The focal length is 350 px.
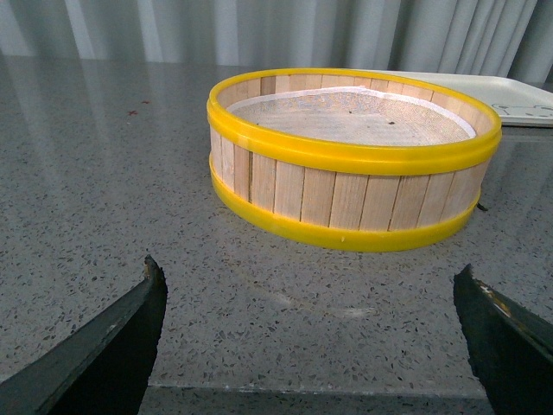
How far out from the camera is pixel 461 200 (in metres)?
0.216

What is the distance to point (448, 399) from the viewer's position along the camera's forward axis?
13.5 cm

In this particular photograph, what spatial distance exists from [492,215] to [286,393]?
209 mm

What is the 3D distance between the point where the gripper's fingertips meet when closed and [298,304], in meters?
0.076

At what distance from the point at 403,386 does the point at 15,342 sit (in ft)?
0.544

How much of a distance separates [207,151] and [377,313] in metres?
0.228

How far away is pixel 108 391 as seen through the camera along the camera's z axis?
7.2 cm

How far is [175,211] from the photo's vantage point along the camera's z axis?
0.243 meters

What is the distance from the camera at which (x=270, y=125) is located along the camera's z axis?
1.046 ft

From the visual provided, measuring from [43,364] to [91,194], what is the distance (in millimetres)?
220

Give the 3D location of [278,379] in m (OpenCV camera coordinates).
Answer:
(0.001, 0.068, 0.139)

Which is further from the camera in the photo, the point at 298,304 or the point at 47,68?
the point at 47,68

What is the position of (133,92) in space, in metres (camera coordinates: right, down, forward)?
(-0.216, -0.182, 0.518)

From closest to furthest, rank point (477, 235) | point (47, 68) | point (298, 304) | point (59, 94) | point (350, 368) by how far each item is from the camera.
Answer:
point (350, 368), point (298, 304), point (477, 235), point (59, 94), point (47, 68)

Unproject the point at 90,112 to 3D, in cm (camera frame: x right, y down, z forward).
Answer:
(-22.9, -12.3, 42.2)

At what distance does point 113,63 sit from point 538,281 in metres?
0.793

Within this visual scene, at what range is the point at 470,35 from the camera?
67.0 cm

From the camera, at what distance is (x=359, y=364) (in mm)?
146

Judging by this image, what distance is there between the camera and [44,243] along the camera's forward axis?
0.207 m

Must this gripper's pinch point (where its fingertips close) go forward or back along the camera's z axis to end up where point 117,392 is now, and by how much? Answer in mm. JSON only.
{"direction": "back", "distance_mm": 27}

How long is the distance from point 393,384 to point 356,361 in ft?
0.054

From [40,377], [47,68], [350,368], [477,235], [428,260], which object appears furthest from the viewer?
[47,68]

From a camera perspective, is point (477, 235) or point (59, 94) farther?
point (59, 94)

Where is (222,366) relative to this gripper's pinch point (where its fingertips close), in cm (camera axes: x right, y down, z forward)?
(-3.1, 4.3, 4.2)

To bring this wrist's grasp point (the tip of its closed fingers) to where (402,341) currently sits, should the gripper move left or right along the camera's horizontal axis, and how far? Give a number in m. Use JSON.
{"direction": "right", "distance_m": 0.049}

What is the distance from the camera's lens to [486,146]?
0.204 meters

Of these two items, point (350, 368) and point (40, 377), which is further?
point (350, 368)
